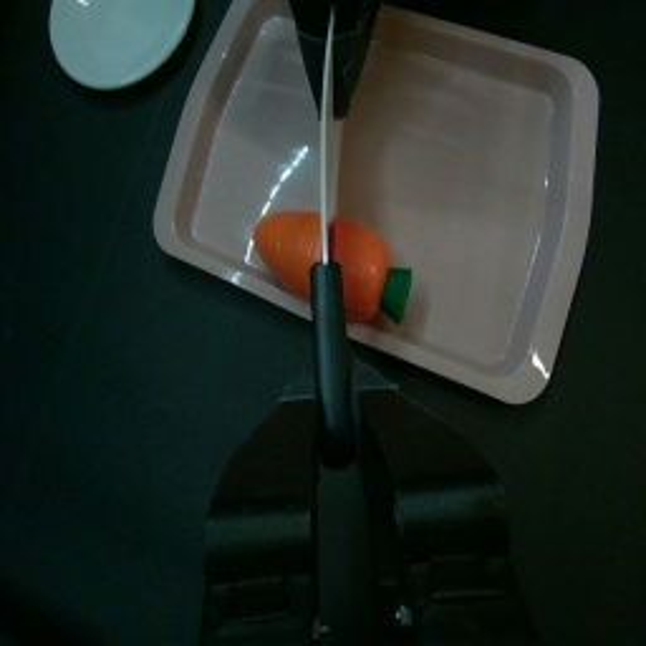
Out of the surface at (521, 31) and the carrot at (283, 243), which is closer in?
the carrot at (283, 243)
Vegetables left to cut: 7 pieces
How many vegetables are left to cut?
7 pieces
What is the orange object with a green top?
A toy carrot
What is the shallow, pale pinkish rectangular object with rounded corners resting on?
A dark surface
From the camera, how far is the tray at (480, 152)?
217 mm
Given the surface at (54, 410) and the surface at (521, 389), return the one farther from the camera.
the surface at (54, 410)
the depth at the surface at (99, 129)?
248 mm
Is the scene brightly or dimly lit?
The scene is dimly lit, with much of the background nearly black.
